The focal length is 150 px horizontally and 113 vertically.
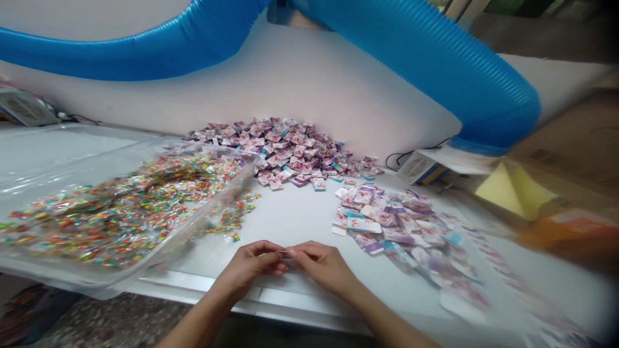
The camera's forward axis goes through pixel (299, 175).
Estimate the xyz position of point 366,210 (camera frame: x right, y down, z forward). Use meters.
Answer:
(0.192, 0.133, 0.444)

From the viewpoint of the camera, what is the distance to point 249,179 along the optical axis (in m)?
0.536

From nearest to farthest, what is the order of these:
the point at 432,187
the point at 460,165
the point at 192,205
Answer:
the point at 192,205 < the point at 460,165 < the point at 432,187

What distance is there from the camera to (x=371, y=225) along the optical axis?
39.1 centimetres

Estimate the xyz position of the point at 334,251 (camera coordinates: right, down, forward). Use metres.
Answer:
(0.061, 0.178, 0.274)

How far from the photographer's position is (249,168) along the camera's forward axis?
1.550 ft

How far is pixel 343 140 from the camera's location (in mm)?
758

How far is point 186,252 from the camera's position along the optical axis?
323mm

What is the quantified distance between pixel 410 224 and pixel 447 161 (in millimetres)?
340

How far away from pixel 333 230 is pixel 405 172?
55.6 centimetres

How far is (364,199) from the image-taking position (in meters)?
0.456

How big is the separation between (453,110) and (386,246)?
574mm

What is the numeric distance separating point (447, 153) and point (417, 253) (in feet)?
1.527

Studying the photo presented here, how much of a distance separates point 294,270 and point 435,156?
26.20 inches

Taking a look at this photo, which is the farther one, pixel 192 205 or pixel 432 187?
pixel 432 187

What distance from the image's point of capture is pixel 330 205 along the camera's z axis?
0.502 meters

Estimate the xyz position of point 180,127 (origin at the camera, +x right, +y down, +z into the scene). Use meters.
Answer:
(-0.644, -0.345, 0.823)

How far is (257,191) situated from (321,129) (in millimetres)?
482

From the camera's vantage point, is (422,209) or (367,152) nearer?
(422,209)

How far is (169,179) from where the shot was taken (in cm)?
45.4

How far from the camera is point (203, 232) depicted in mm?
358

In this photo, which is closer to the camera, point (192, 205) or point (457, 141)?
point (192, 205)

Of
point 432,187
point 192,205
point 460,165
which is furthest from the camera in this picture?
point 432,187
